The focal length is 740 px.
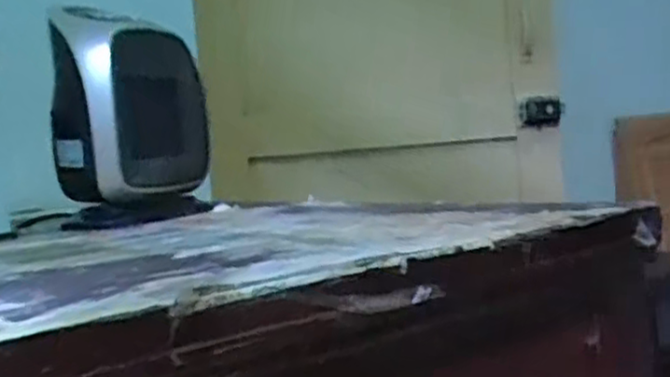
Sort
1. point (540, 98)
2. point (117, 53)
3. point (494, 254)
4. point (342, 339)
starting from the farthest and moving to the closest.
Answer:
point (540, 98)
point (117, 53)
point (494, 254)
point (342, 339)

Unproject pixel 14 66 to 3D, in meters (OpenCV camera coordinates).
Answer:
(-0.517, -0.197, 1.222)

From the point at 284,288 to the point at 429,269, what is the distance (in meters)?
0.092

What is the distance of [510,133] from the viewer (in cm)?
184.1

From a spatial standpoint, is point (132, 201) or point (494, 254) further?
point (132, 201)

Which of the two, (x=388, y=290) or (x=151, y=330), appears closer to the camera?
(x=151, y=330)

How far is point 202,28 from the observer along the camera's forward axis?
2.064 m

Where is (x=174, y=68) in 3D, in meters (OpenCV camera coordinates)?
(-0.209, -0.157, 0.976)

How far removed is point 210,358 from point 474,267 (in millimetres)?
167

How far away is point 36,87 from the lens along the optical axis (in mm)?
1232

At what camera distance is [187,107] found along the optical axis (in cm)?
98.7

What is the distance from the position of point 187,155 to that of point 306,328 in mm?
675

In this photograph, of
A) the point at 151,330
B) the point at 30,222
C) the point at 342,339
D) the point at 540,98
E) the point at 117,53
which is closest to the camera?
the point at 151,330

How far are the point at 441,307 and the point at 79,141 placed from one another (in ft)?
1.994

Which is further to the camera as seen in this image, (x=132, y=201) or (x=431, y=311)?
(x=132, y=201)

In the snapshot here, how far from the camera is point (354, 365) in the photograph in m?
0.386

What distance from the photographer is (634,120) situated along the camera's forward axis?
2.336 m

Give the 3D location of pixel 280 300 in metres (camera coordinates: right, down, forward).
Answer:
(-0.026, 0.053, 0.352)

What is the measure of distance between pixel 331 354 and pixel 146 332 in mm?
99

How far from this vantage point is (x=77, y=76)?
873 mm

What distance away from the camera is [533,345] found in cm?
47.8

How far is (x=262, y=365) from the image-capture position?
357 millimetres

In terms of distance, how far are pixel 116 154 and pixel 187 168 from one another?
16.7cm
